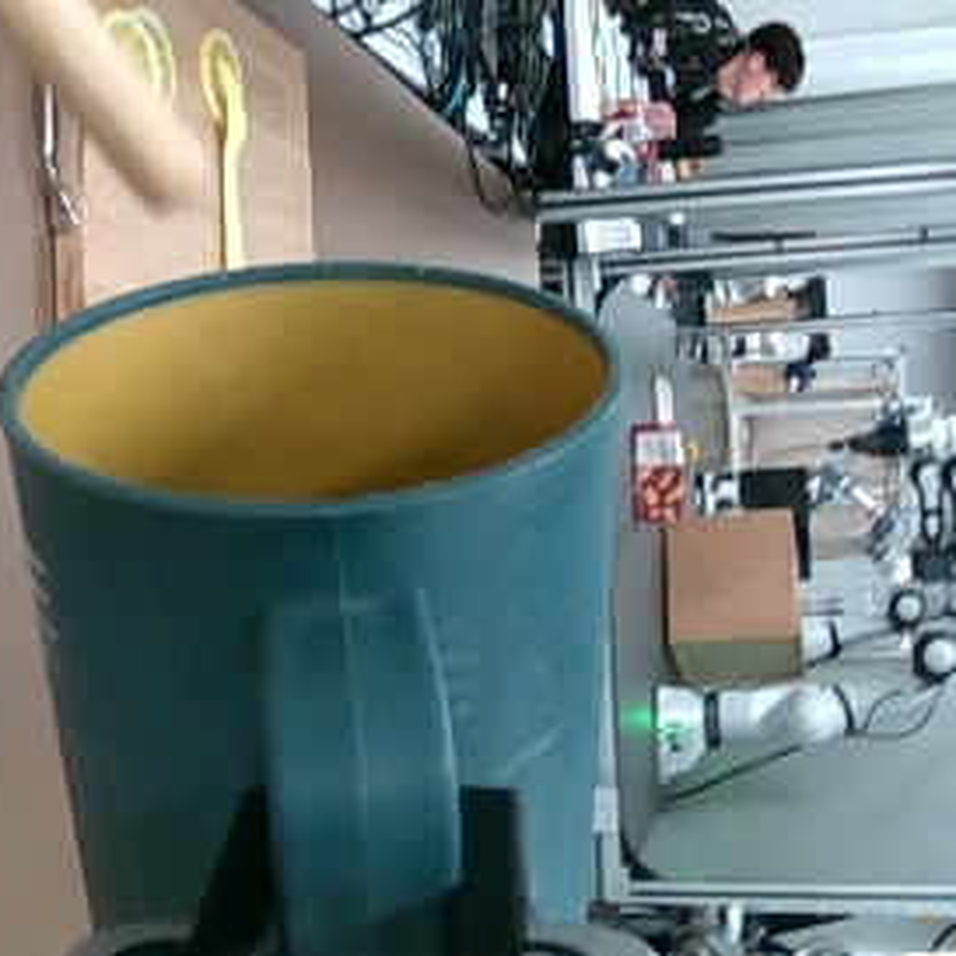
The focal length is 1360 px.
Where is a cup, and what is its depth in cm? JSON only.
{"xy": [386, 583], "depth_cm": 14.1}
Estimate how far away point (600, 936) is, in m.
0.131
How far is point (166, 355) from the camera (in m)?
0.193
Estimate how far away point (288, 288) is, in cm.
20.4
